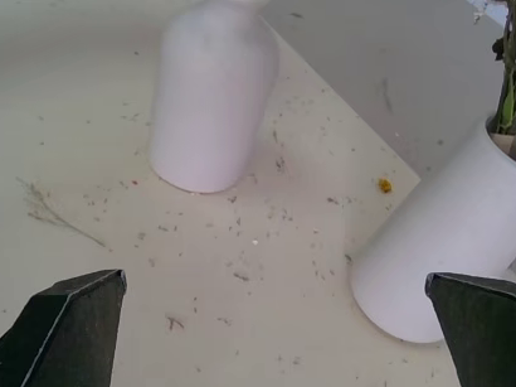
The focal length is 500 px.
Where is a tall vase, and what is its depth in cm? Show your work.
Location: (218, 69)
Edges: (159, 70), (272, 86)
Size in pixels = √((272 − 159)² + (86 − 70)²) = 114 px
Real size ≈ 7.2 cm
Depth = focal length × real size ÷ size in pixels = 500 × 7.2 ÷ 114 = 31.6 cm
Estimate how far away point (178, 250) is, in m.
0.33
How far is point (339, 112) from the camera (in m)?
0.48
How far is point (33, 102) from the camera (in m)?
0.39
